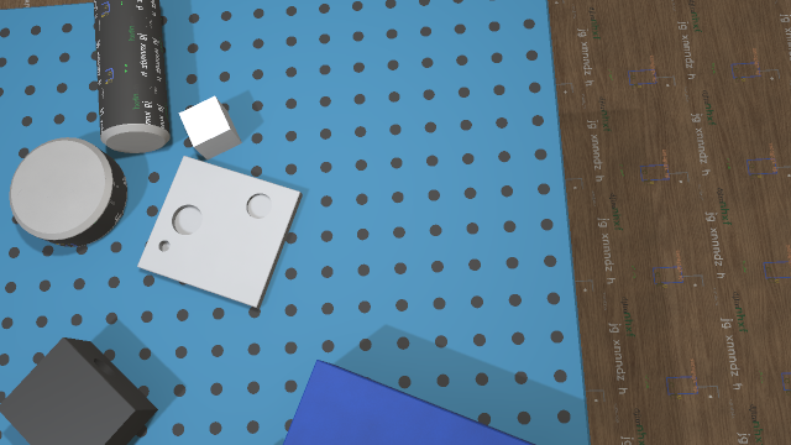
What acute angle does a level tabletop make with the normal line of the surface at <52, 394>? 90°
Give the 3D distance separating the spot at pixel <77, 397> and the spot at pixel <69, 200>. 15.2 cm
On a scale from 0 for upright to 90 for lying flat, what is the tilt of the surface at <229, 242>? 90°
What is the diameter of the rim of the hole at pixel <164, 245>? 0.9 cm
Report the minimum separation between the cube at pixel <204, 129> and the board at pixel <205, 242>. 0.4 cm
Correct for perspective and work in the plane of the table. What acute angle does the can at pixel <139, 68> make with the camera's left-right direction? 81°
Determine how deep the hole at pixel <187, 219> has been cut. 0.6 cm
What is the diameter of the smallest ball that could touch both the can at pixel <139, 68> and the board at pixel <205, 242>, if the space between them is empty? 1.8 cm
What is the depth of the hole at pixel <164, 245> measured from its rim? 0.7 cm
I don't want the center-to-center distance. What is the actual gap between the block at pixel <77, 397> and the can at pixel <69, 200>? 7.8 cm
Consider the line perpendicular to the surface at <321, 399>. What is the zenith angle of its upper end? 0°
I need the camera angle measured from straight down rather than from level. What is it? 15°
